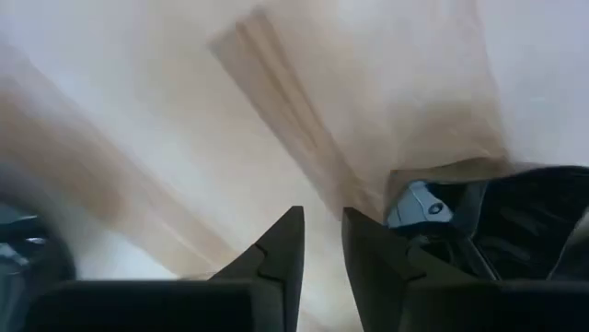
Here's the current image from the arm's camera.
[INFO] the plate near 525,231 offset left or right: right 2.9 in
